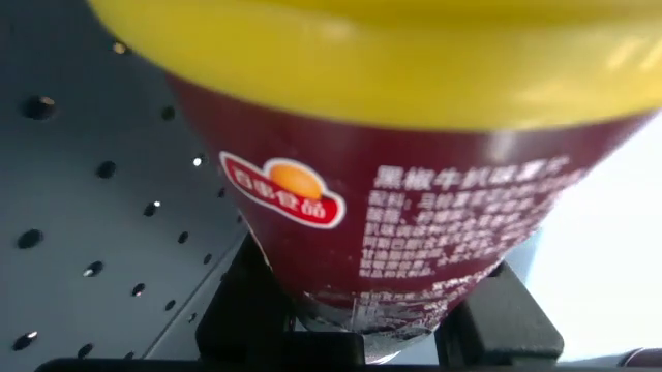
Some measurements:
The estimated depth of the point at (30,283) from the camera is 9.0 centimetres.
The point at (19,355) appears at a camera distance of 9.6 centimetres.
The image puts the point at (54,161) at a depth of 8.2 centimetres.
Straight-line distance, the point at (606,180) to the point at (54,161): 32.5 centimetres.
Seen from the camera, the point at (19,122) lies at a depth of 7.2 centimetres.
The range from the camera to the point at (637,270) is 21.4 centimetres.
